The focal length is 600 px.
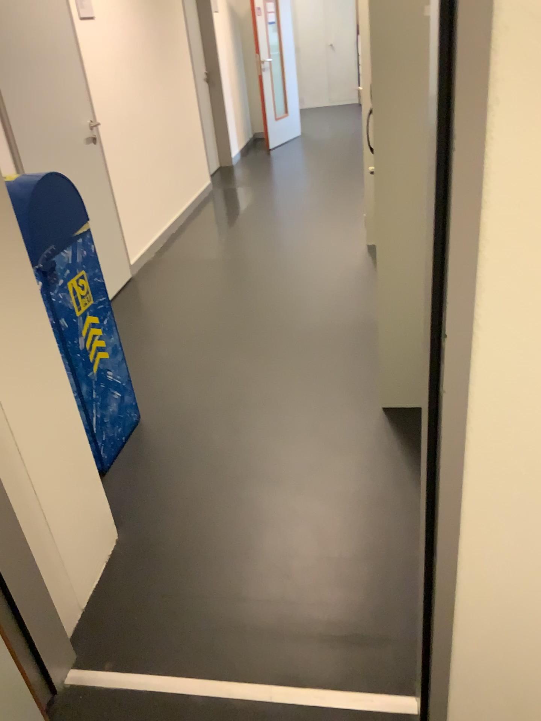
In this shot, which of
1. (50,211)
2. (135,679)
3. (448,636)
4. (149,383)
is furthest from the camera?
(149,383)

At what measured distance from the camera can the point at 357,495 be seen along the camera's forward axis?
6.68 ft

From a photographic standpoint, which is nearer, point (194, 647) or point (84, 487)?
point (194, 647)

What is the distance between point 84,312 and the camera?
218 centimetres

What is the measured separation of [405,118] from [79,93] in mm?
2306

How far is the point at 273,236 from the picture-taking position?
459 cm

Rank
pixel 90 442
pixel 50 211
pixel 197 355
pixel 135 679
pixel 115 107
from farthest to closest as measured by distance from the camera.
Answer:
1. pixel 115 107
2. pixel 197 355
3. pixel 90 442
4. pixel 50 211
5. pixel 135 679

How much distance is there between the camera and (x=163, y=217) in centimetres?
491

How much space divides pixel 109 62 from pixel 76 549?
11.1 ft

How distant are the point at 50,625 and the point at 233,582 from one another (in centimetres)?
51

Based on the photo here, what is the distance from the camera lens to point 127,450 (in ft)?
7.91

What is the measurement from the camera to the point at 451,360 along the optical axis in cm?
83

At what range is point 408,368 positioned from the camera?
95.0 inches

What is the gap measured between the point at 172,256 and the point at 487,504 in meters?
3.79

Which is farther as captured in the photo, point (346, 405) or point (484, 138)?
point (346, 405)

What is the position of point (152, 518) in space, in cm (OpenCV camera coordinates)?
(-40, 57, 204)

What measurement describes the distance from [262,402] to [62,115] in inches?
79.4

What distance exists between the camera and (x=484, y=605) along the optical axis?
109cm

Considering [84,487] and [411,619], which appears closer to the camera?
[411,619]

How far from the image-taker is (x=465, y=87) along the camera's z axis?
66 centimetres

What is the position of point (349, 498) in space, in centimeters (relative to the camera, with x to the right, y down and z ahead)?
(27, 49, 203)

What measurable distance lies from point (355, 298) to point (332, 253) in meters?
0.77

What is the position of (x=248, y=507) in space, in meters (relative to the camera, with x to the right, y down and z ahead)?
(-0.07, 0.53, 2.05)
